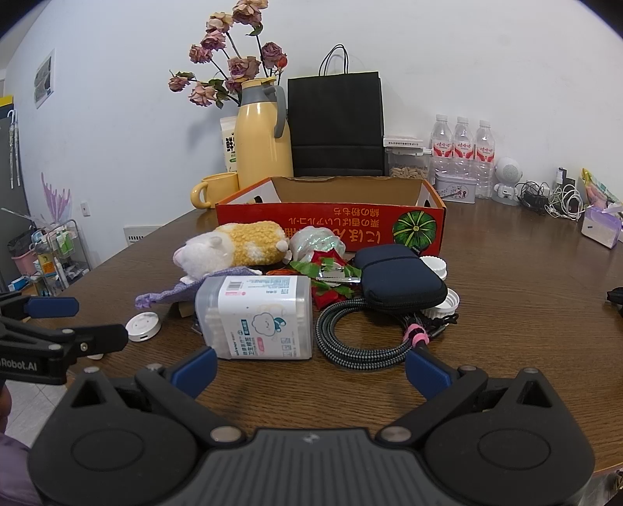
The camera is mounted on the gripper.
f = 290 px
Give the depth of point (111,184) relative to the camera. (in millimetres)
Looking through the camera, point (111,184) is about 1125 millimetres away.

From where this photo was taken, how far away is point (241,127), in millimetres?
Point (241,127) appears at a camera distance of 596 millimetres.

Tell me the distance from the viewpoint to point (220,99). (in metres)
Point (220,99) appears at a camera distance of 0.658 metres.

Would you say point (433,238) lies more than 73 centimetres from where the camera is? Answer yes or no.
No.

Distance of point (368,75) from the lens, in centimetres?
Along the camera's viewing axis, point (368,75) is 57.1 centimetres out.

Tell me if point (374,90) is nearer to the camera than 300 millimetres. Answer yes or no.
No.

